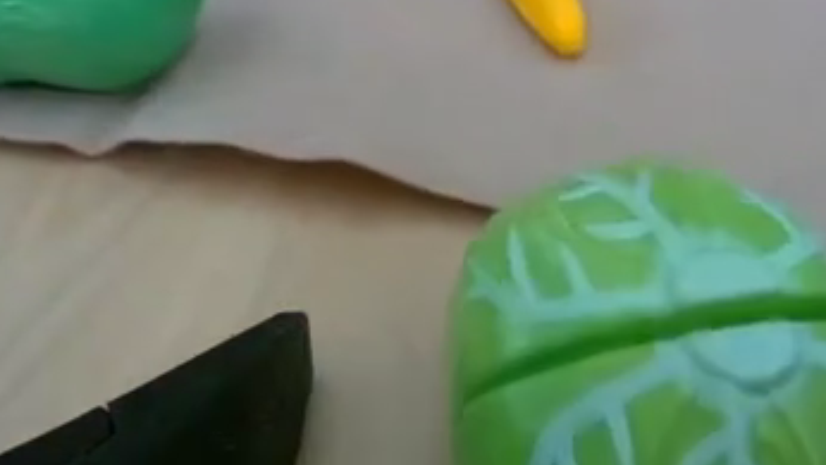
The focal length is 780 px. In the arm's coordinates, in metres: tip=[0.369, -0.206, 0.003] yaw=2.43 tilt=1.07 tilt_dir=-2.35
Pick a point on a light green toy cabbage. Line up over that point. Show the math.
Light green toy cabbage: at (672, 416)
Going straight down, the gripper lands at: (542, 355)
Gap right in the picture ≈ 0.005 m
Gap up in the picture ≈ -0.026 m
Picture right, in the arm's axes = (cos(yaw), sin(yaw)) = (cos(2.43), sin(2.43)) = (-0.757, 0.653)
Picture up, in the arm's axes = (-sin(yaw), cos(yaw)) = (-0.653, -0.757)
Move = gap right * picture right + gap up * picture up = 0.005 * (-0.757, 0.653) + (-0.026) * (-0.653, -0.757) = (0.013, 0.023) m
Target = tip + move = (0.369, -0.206) + (0.013, 0.023) = (0.382, -0.183) m
Length of the move = sqrt(0.013^2 + 0.023^2) = 0.026 m
Lined up to begin with (within 0.02 m)? 0.026 >= 0.02, so no
